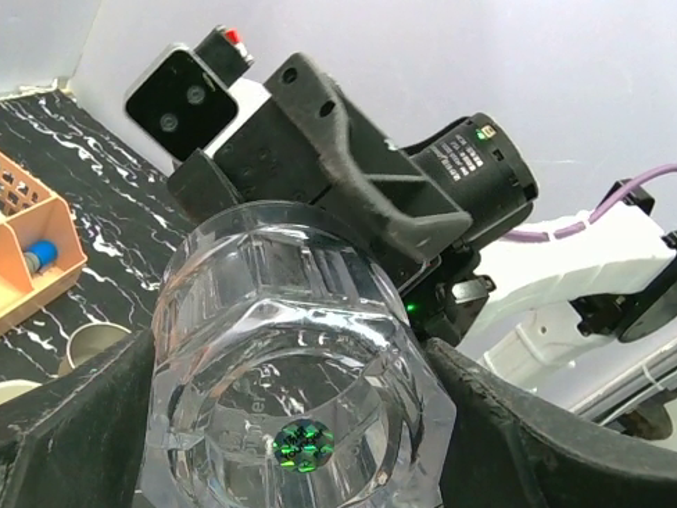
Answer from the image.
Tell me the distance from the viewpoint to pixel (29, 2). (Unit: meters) 0.751m.
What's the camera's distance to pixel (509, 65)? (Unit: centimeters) 74.7cm.
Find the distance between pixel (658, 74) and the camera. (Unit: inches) 27.6in.
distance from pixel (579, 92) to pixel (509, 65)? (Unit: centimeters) 9.4cm.
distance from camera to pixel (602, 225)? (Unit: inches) 16.8in.
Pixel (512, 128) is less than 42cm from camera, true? No.
